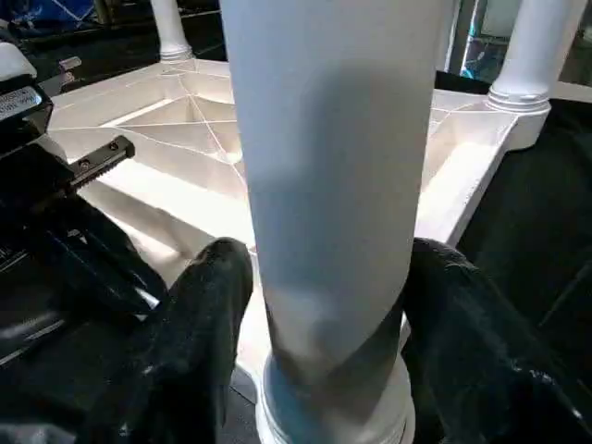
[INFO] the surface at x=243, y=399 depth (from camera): 7.1 in.
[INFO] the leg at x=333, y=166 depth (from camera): 2.2 in.
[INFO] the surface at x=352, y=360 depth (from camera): 3.1 in.
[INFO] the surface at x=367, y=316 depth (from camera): 2.9 in.
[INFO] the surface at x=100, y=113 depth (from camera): 18.5 in.
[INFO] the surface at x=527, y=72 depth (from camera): 13.8 in.
